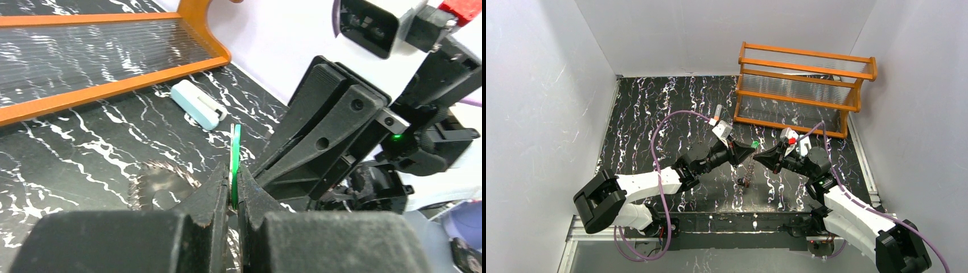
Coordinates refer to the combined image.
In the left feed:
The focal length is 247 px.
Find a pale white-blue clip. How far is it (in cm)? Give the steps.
Location: (196, 104)
Endpoints: (178, 83), (219, 123)
Apparent size = √((219 − 178)² + (123 − 83)²) = 57 px
True size ≈ 10.4 cm
Distance from the camera = focal length × true size ÷ apparent size = 247 × 10.4 ÷ 57 = 45.1 cm
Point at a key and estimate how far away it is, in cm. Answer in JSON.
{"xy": [235, 159], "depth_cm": 13.0}
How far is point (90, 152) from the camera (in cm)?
32.5
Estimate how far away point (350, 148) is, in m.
0.19
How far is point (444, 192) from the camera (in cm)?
32.8
